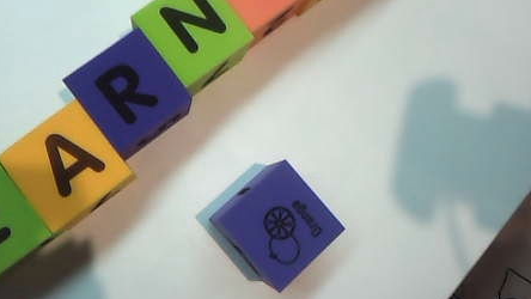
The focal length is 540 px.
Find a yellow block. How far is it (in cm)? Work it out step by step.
Position in the image: (63, 164)
Opposite edges: (26, 196), (105, 138)
Span in pixels = sqrt((105 - 26)**2 + (196 - 138)**2) = 98 px
True span ~ 4.9 cm
Distance = focal length * true span / span in pixels = 540 * 4.9 / 98 = 27.0 cm
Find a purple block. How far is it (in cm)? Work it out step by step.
Position in the image: (276, 221)
Opposite edges: (244, 186), (310, 261)
Span in pixels = sqrt((310 - 244)**2 + (261 - 186)**2) = 100 px
True span ~ 5.3 cm
Distance = focal length * true span / span in pixels = 540 * 5.3 / 100 = 28.6 cm
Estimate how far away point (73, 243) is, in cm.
32.7
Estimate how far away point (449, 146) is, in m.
0.369
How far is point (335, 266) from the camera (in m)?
0.346
